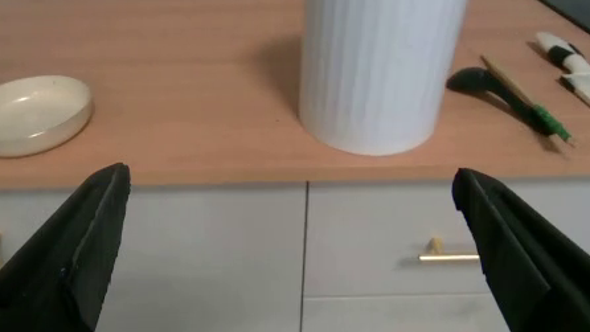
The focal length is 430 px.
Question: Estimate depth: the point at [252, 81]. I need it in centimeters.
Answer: About 48.4 cm.

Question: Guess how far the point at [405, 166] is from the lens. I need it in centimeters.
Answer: The camera is 38.4 cm from the point at [405, 166].

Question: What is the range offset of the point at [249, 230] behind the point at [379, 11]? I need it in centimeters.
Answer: 11.2 cm behind.

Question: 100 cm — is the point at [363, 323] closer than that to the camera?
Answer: Yes.

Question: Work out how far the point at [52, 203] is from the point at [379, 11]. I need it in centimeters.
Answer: Best guess: 33.1 cm.

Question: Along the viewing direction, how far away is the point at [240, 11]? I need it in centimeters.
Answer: I'd say 62.2 cm.

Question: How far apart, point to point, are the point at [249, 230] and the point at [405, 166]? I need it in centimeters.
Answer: Looks like 16.4 cm.

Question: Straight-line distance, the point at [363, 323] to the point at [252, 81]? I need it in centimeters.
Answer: About 35.5 cm apart.

